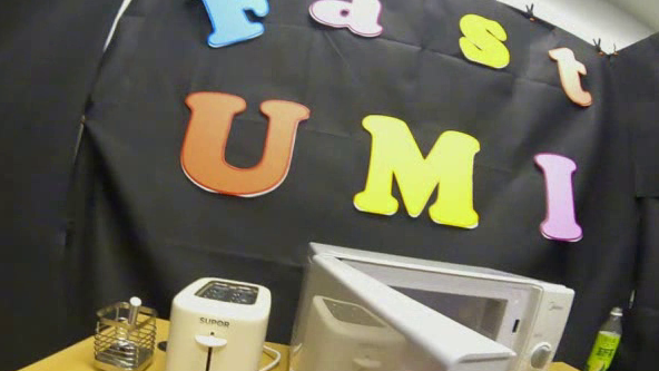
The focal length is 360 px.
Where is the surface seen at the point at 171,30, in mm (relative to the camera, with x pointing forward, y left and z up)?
(855, 410, 520)

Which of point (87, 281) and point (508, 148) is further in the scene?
point (508, 148)

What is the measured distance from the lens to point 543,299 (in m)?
0.40

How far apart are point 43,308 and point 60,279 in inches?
3.69

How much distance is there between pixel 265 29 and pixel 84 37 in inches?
19.15

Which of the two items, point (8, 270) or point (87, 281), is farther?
point (87, 281)

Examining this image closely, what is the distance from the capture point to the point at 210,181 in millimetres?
798

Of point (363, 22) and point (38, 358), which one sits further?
point (363, 22)

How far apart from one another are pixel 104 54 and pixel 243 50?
0.40 metres

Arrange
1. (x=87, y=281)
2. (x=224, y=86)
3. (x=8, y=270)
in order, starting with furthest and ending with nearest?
(x=224, y=86) → (x=87, y=281) → (x=8, y=270)

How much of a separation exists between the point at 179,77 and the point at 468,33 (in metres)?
0.89

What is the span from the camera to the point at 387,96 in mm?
924

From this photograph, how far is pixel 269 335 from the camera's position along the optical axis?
744 millimetres

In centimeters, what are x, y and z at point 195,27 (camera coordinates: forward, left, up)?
(87.1, 34.5, 52.6)

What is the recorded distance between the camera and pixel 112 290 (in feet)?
2.31

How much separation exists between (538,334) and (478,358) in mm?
405

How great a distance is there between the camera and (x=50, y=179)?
0.62m

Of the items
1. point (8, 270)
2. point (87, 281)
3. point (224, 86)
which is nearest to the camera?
point (8, 270)

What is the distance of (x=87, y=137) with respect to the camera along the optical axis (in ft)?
2.43

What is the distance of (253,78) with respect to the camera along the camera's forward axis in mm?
877

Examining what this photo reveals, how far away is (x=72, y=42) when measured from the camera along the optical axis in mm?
644

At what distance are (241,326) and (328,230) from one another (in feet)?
1.57

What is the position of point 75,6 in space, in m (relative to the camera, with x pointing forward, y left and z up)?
(0.618, 0.582, 0.557)
